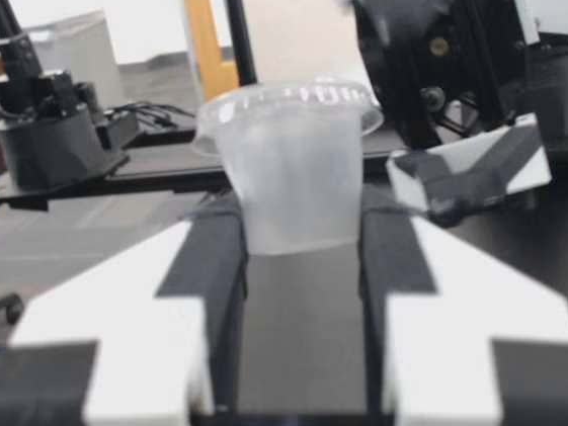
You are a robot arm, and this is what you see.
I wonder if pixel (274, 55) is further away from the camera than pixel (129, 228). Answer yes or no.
no
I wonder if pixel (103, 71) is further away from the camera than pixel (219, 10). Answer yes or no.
no
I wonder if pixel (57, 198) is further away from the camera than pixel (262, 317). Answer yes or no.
yes
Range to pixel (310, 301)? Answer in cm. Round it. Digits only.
44
